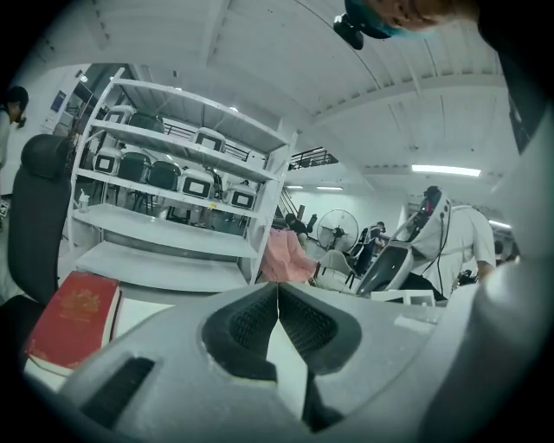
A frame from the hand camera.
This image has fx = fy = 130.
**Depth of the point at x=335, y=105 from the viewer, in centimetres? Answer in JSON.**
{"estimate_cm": 153.8}

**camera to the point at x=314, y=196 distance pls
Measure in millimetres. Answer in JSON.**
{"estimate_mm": 6007}

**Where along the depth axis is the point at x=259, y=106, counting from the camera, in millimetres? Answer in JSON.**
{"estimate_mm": 1673}

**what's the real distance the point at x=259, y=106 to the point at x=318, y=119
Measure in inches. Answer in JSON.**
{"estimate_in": 39.5}

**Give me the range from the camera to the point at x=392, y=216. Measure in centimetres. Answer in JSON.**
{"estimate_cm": 335.2}

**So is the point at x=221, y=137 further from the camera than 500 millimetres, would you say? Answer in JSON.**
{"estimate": true}

